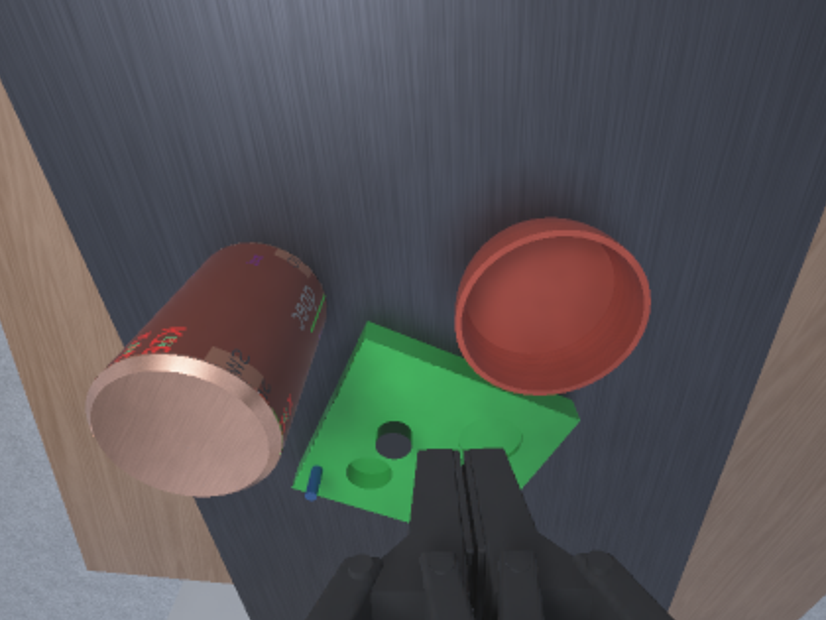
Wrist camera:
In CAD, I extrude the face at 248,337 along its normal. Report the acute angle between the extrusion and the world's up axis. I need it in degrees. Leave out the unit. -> 90
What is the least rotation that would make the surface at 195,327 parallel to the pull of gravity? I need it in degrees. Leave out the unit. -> 0
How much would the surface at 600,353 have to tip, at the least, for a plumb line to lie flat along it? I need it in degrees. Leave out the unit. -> 7
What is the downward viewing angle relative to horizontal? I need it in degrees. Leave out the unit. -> 60
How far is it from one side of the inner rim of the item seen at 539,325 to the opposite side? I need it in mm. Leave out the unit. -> 93
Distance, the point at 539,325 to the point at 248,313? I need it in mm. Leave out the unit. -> 165
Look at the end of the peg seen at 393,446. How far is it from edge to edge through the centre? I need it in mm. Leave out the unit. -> 23
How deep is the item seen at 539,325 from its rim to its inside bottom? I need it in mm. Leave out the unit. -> 30
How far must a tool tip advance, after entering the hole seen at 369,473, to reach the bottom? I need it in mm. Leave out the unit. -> 13
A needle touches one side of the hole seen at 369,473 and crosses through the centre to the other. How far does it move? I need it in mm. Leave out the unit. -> 32
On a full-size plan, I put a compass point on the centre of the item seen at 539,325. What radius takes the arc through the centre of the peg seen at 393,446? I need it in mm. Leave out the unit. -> 125
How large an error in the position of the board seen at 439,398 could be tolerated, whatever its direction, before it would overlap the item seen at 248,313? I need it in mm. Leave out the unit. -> 23
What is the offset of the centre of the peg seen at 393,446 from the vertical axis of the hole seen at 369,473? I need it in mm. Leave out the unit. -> 41
